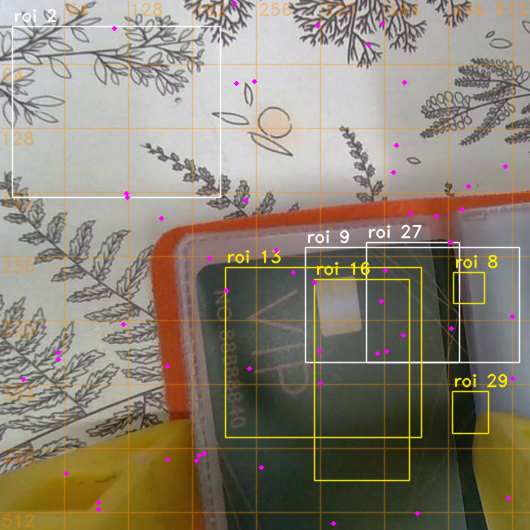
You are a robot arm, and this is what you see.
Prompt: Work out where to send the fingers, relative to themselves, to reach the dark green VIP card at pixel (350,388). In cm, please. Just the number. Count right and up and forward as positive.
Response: (+0.2, +1.3, +0.1)

